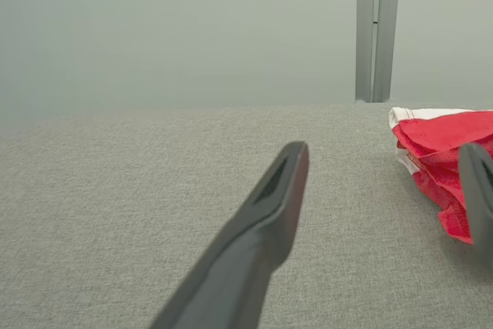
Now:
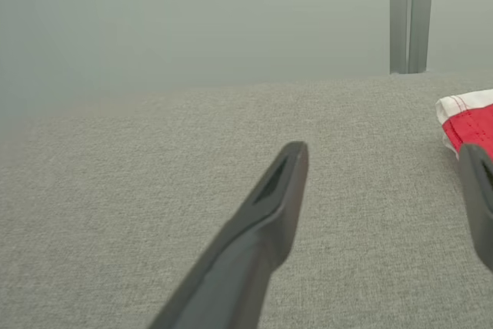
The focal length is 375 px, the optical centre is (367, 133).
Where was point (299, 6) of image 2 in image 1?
[271, 34]
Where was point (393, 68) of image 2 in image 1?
[358, 96]
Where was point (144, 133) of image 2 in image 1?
[113, 151]
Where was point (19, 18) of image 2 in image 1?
out of view
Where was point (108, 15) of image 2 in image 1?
[83, 34]
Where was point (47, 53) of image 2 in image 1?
[17, 68]
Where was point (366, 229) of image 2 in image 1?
[311, 240]
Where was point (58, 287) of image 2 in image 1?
[26, 289]
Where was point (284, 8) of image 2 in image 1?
[256, 36]
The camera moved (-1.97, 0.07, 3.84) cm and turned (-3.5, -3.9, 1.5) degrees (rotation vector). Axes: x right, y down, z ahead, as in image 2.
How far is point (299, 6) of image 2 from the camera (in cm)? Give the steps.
Match in image 1: (271, 34)
Lens distortion: small
Without the rotation = (271, 34) rotated by (3.5, 3.9, -1.5) degrees = (293, 13)
Parallax in y = 13 - 6 = 7 px, too small to triangulate
Depth by eye ~ 68.7 cm
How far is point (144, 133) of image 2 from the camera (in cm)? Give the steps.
Match in image 1: (113, 151)
Lens distortion: small
Without the rotation = (113, 151) rotated by (3.5, 3.9, -1.5) degrees = (149, 134)
Parallax in x = 149 - 144 = 5 px, too small to triangulate
Depth by eye ~ 34.6 cm
